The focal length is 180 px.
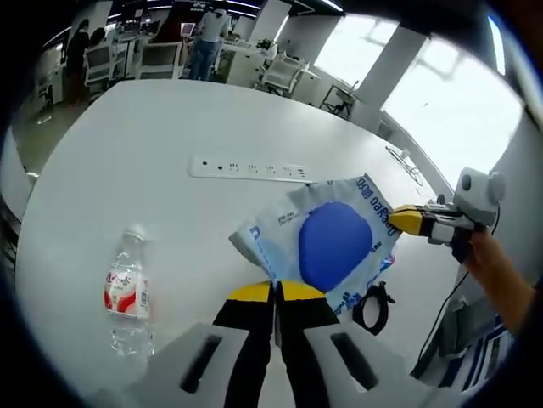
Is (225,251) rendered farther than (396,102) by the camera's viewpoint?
No

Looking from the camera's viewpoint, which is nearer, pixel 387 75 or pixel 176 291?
pixel 176 291

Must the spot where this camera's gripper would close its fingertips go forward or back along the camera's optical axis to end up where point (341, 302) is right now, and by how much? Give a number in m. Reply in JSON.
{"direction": "forward", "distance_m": 0.021}

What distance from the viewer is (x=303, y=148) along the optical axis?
0.53m

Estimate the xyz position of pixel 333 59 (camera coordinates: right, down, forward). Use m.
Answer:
(1.234, -3.044, 2.794)

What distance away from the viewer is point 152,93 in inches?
17.34

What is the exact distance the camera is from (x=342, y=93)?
7.826 ft

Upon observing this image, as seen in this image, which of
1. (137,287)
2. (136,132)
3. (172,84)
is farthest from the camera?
(172,84)

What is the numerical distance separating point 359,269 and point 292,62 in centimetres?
300.6

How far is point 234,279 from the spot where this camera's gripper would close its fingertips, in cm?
13.0

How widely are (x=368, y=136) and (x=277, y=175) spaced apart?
3.254ft

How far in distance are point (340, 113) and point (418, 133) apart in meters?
1.38

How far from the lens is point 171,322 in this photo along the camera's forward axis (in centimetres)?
15.5

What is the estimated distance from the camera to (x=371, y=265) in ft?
0.56

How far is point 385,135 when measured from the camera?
81.84 inches

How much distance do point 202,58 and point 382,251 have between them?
8.952 ft

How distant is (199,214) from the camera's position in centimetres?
26.7

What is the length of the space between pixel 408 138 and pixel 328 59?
263.2 cm

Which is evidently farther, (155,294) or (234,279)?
(234,279)

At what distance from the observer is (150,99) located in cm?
41.0

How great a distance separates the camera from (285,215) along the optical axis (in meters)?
0.14

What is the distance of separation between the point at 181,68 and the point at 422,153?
303.8 cm

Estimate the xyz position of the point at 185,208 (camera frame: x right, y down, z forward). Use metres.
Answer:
(-0.147, 0.011, 0.262)

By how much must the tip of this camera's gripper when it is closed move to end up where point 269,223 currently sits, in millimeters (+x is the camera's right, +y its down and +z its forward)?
(-3, -34, 6)

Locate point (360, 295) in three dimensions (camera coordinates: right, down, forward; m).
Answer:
(0.087, 0.097, 0.153)

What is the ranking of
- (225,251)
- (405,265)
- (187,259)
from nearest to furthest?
(187,259), (225,251), (405,265)

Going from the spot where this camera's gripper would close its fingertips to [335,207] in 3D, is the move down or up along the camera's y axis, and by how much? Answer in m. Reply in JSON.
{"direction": "up", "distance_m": 0.044}
